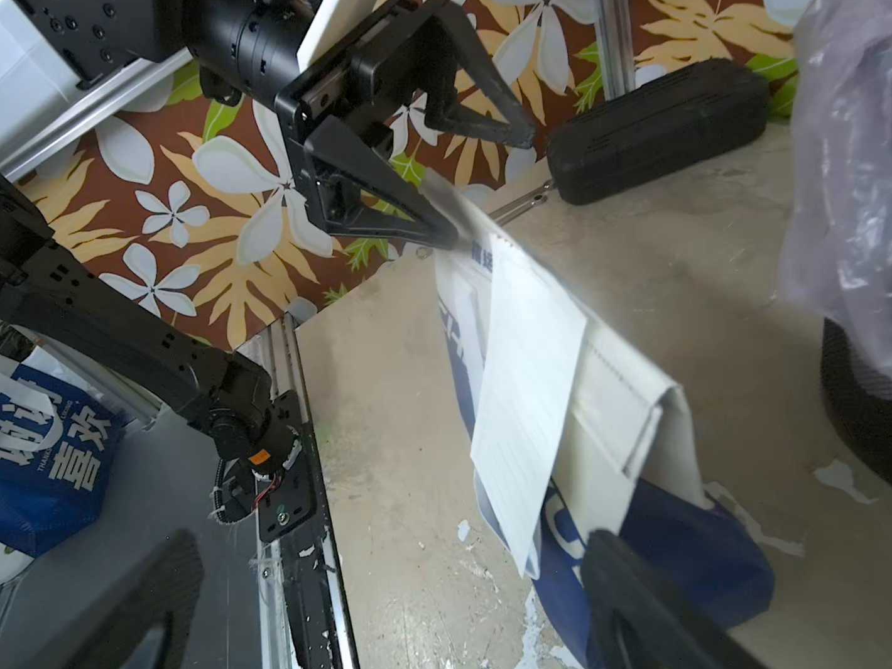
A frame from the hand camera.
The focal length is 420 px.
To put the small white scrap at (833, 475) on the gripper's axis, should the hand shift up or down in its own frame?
down
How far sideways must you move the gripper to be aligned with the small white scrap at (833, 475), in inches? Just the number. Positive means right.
+12.2
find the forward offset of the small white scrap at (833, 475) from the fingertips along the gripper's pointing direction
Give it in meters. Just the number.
0.157
